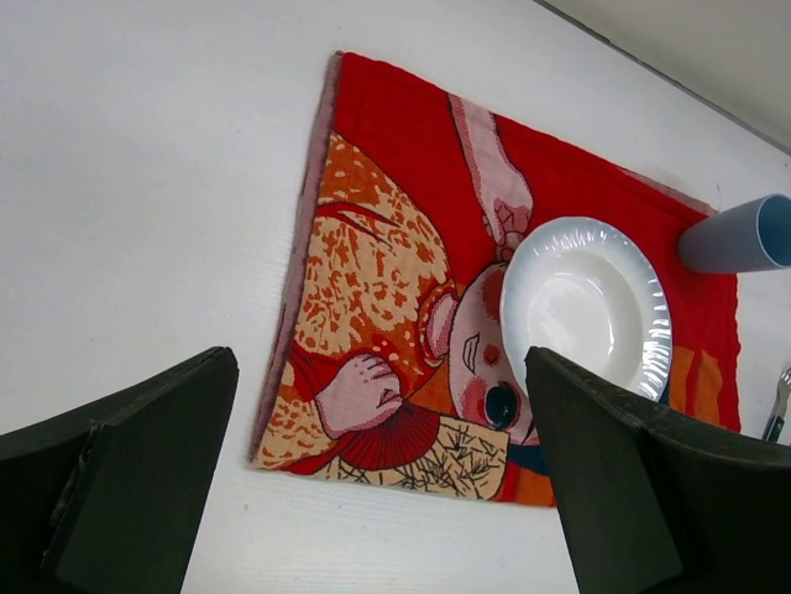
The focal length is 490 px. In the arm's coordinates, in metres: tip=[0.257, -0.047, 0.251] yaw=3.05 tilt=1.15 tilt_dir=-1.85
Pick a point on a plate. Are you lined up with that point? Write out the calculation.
Plate: pixel (587, 309)
Going straight down, the gripper lands at: (269, 391)
Gap right in the picture: about 0.309 m
Gap up in the picture: about 0.085 m
Picture right, in the arm's axes = (cos(yaw), sin(yaw)) = (cos(3.05), sin(3.05)) = (-0.996, 0.091)
Picture up, in the arm's axes = (-sin(yaw), cos(yaw)) = (-0.091, -0.996)
Move = gap right * picture right + gap up * picture up = 0.309 * (-0.996, 0.091) + 0.085 * (-0.091, -0.996) = (-0.315, -0.057) m
Target = tip + move = (0.257, -0.047) + (-0.315, -0.057) = (-0.058, -0.104) m
Length of the move = sqrt((-0.315)^2 + (-0.057)^2) = 0.320 m
Lined up (within 0.02 m)? 0.320 >= 0.02, so no
